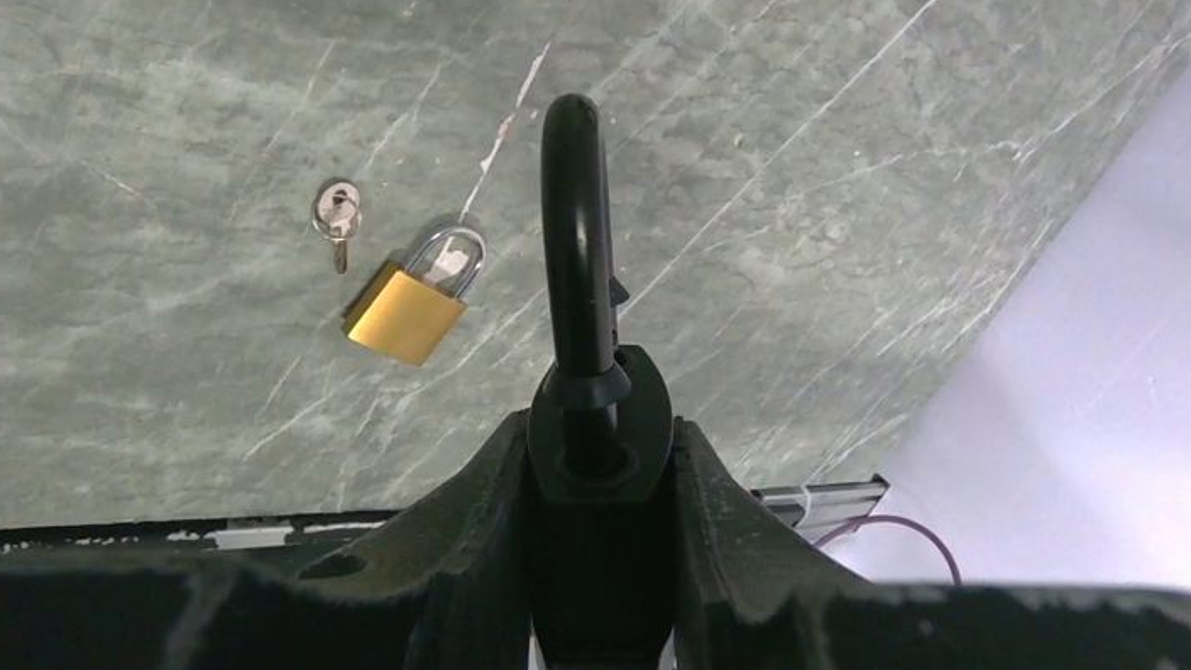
In normalised coordinates running from -1 at the right edge to +1 at the left edge, is the brass padlock's horizontal coordinate positive or negative? positive
Would pulling the brass padlock to the left bring it closer to the centre of the photo? no
